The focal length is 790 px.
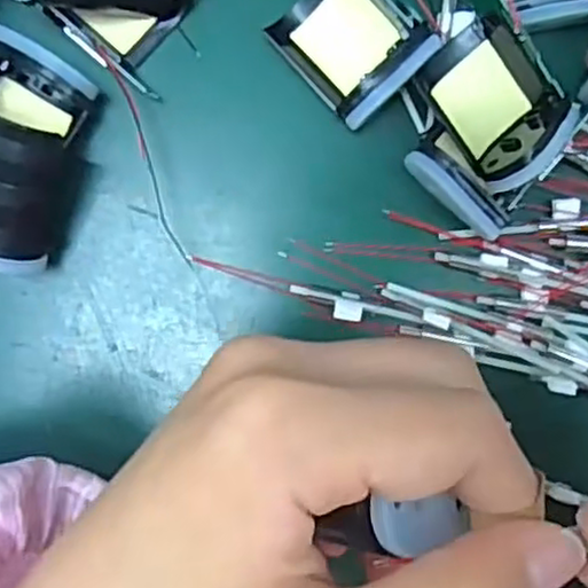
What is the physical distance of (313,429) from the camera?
0.132 m

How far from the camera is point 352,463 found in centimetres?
13.3

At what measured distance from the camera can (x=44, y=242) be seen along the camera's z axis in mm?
229

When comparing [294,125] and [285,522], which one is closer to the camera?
[285,522]

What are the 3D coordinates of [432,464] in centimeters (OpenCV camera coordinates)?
(2.5, 3.0, 13.7)

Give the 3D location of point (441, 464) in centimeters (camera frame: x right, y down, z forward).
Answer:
(2.6, 3.0, 13.8)

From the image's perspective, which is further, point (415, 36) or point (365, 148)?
point (365, 148)

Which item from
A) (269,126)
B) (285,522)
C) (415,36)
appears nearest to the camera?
(285,522)

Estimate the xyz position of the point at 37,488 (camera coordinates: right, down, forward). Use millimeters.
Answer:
(-56, 43, 182)

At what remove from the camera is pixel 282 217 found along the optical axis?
26.1 cm

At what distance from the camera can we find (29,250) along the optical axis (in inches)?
8.94

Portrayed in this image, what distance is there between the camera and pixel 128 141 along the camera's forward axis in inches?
9.72

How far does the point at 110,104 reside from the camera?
244 mm

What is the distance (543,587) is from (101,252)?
0.539 feet

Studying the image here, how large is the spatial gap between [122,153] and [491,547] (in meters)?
0.163

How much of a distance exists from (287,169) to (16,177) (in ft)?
0.271

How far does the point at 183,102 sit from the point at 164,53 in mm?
15

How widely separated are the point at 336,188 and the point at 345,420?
13.8 cm

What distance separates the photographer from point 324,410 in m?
0.134

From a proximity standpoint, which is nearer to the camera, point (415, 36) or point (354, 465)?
point (354, 465)

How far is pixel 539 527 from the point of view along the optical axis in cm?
14.5

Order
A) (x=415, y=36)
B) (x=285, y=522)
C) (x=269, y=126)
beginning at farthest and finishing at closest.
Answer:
(x=269, y=126) → (x=415, y=36) → (x=285, y=522)
